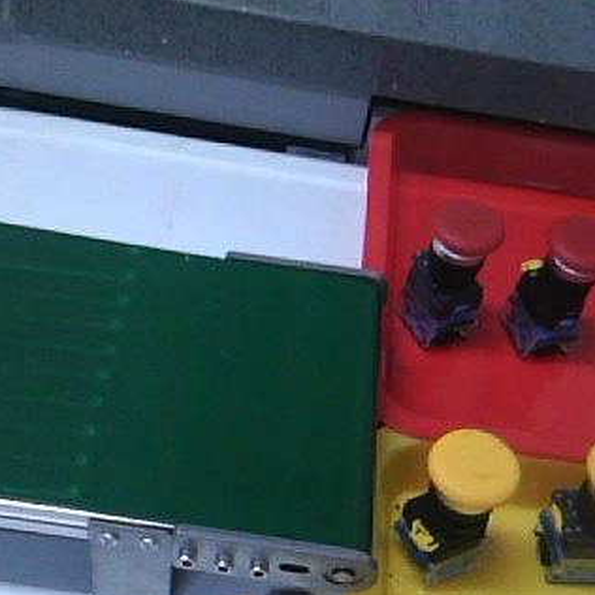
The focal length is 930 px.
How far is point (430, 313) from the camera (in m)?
0.498
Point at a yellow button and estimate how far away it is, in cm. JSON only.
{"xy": [473, 464], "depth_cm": 38.1}
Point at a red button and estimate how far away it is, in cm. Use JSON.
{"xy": [467, 228], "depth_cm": 46.5}
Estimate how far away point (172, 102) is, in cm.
59.7
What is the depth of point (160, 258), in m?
0.442
